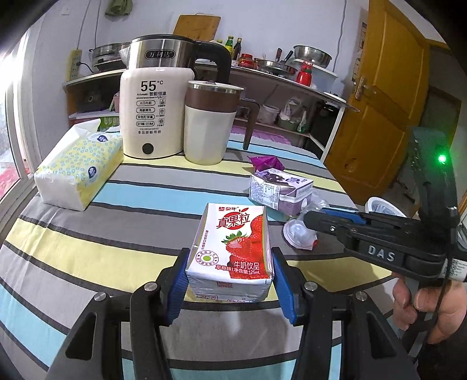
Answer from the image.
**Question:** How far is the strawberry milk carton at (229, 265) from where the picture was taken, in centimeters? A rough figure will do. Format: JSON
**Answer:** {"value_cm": 10}

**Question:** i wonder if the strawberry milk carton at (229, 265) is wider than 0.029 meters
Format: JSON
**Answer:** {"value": true}

